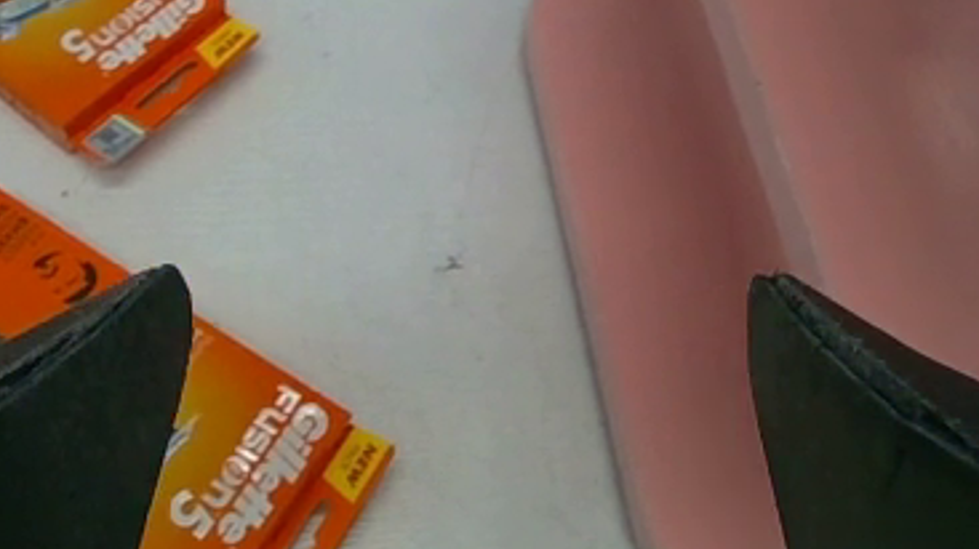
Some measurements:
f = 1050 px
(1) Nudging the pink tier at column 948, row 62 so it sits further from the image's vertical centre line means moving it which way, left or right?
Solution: Right.
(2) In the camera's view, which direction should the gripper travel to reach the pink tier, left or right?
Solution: Right.
